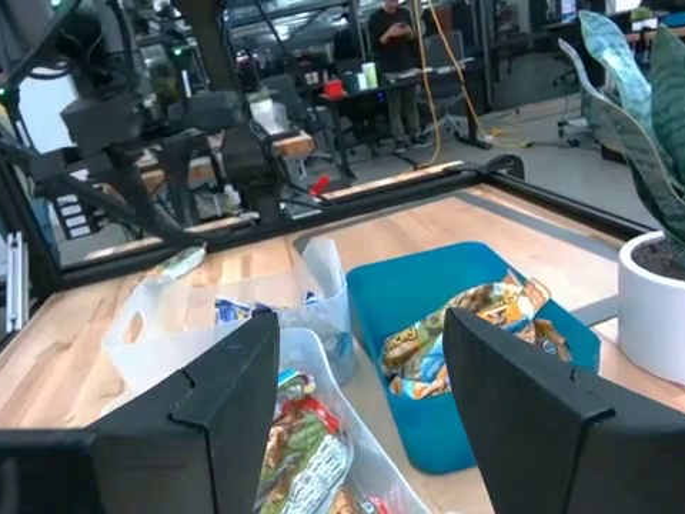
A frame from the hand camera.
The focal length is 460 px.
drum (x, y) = Not in view
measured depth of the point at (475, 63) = 398 centimeters
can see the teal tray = Yes
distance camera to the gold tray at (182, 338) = Not in the image
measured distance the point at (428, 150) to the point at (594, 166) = 132 centimeters
